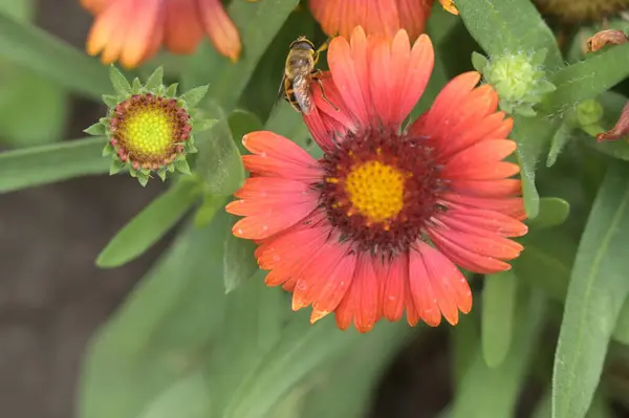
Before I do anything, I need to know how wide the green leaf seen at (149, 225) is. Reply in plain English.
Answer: About 7 mm, judging by the image.
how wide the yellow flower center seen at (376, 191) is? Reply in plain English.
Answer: The yellow flower center seen at (376, 191): about 12 mm.
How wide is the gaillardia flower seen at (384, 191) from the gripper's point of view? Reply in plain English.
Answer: Approximately 55 mm.
